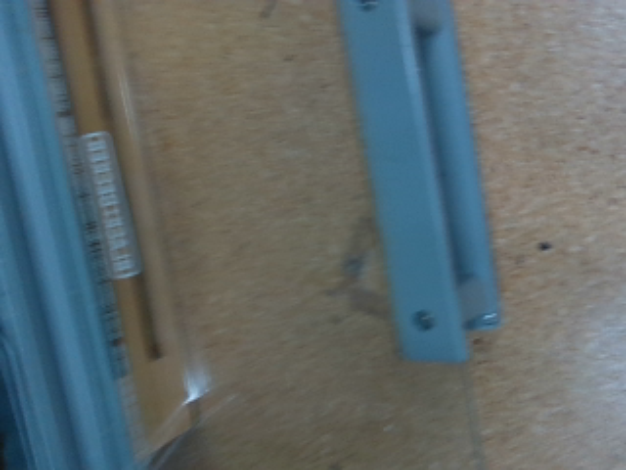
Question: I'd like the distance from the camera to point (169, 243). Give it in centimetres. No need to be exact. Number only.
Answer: 32

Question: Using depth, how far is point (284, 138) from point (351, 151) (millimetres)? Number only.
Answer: 34

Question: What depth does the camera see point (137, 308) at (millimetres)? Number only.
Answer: 298

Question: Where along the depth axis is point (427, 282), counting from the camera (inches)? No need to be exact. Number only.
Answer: 8

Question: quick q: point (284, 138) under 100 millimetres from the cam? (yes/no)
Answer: No

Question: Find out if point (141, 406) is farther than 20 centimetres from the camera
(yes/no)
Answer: Yes

